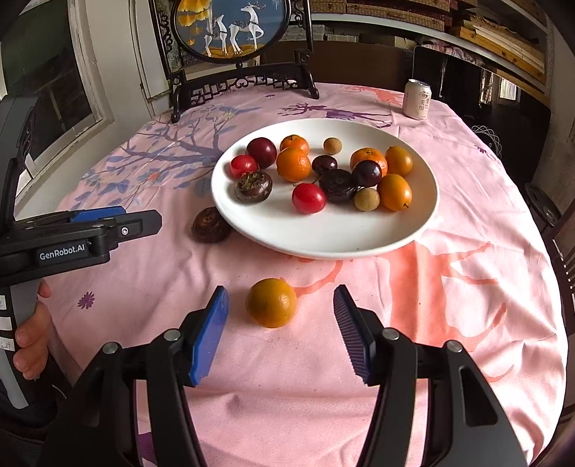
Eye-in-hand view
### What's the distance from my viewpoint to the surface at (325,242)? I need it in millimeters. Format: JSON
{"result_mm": 204}

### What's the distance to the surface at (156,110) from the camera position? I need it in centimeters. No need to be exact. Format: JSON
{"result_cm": 123}

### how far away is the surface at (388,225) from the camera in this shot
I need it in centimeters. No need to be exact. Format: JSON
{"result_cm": 21}

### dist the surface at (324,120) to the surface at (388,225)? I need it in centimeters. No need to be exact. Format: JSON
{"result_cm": 20}

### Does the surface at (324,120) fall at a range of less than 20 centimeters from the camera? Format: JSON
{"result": false}

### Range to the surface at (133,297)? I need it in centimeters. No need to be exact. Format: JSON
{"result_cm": 18}

